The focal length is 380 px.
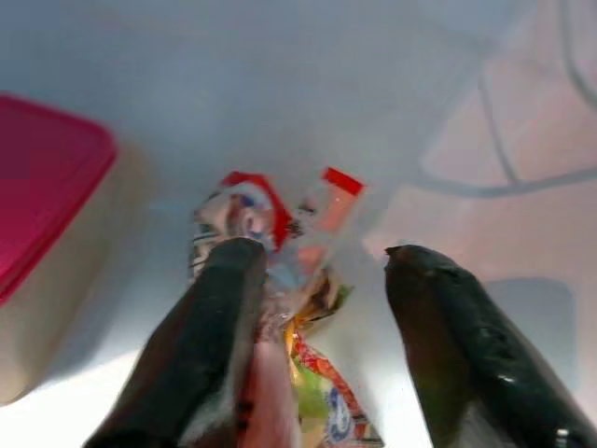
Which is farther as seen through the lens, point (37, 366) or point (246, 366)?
point (37, 366)

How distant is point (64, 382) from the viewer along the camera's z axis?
11.9 centimetres

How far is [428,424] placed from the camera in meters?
0.08

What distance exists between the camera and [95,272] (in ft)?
0.45

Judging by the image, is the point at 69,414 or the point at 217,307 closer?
the point at 217,307

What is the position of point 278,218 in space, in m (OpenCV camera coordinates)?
(-0.007, 0.000, 0.123)

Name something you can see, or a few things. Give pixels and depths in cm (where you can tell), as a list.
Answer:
- red lid (43, 177)
- crinkly snack packet (279, 252): 11.5 cm

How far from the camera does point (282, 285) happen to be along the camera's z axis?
0.11 meters

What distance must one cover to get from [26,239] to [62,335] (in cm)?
4.5

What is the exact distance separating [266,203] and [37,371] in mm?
89

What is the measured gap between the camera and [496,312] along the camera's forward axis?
6.8 centimetres

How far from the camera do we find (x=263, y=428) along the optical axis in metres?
0.07

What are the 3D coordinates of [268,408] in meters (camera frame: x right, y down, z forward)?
(-0.006, 0.038, 0.076)

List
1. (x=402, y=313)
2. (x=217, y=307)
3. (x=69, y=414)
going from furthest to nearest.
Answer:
(x=69, y=414) > (x=402, y=313) > (x=217, y=307)

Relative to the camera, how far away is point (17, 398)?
4.44 inches

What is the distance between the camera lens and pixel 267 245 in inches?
4.59
